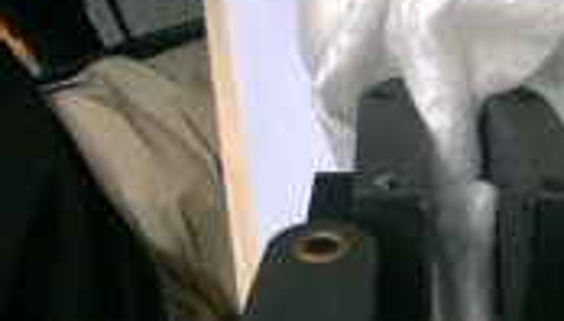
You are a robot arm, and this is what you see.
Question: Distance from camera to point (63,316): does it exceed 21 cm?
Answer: yes

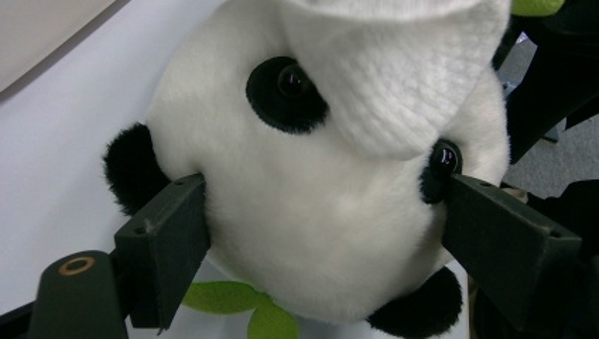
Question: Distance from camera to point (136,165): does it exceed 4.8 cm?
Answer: yes

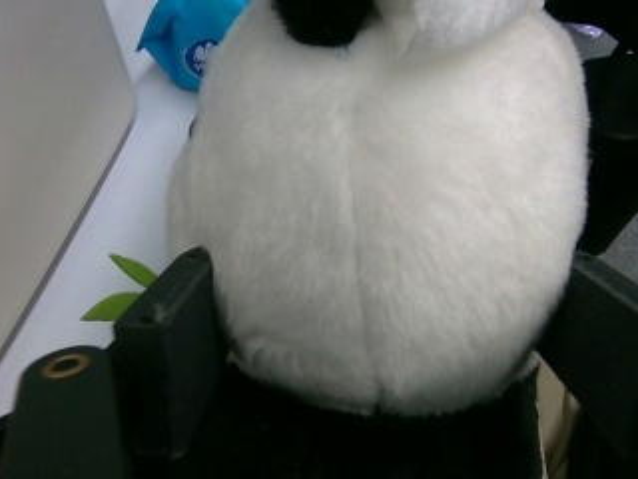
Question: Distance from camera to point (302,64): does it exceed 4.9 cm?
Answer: yes

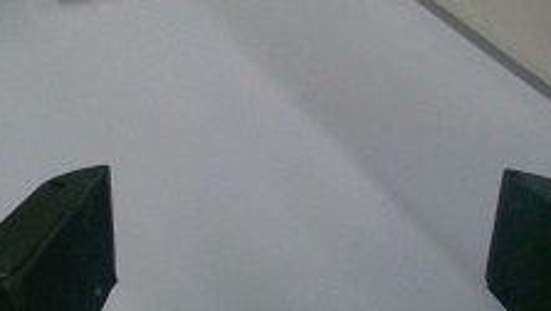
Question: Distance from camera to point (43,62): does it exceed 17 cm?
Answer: yes

